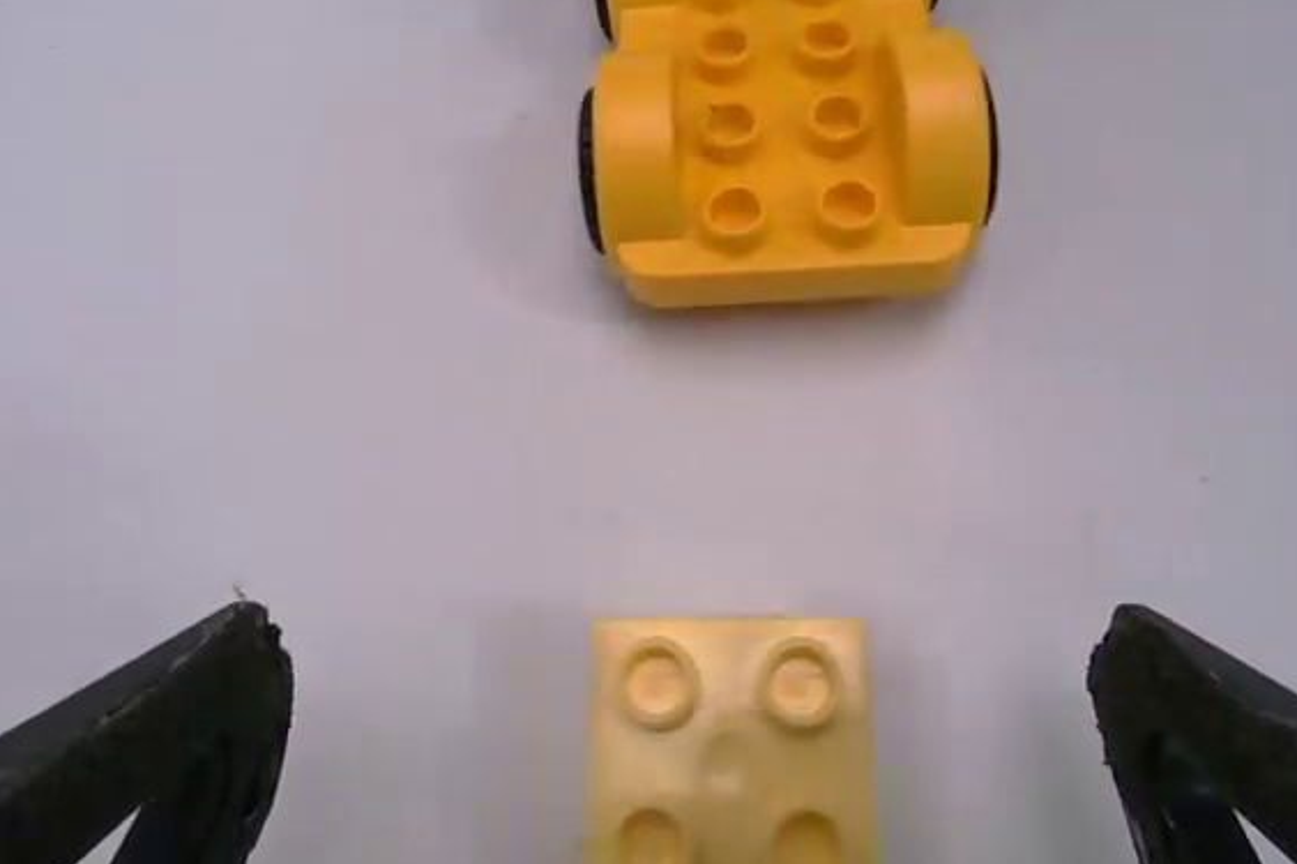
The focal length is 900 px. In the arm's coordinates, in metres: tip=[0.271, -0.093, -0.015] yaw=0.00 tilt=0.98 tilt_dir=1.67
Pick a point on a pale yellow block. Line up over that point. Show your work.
Pale yellow block: at (726, 749)
Spot straight below the gripper: (690, 669)
Error right in the image: about 0.004 m
Error up in the image: about -0.008 m
Image right, in the arm's axes = (cos(yaw), sin(yaw)) = (cos(0.00), sin(0.00)) = (1.000, 0.000)
Image up, in the arm's axes = (-sin(yaw), cos(yaw)) = (0.000, 1.000)
Move = error right * image right + error up * image up = 0.004 * (1.000, 0.000) + (-0.008) * (0.000, 1.000) = (0.004, -0.008) m
Goal = tip + move = (0.271, -0.093) + (0.004, -0.008) = (0.275, -0.101) m
Length of the move = sqrt(0.004^2 + (-0.008)^2) = 0.009 m
Lined up before moving (within 0.02 m)? 0.009 < 0.02, so yes
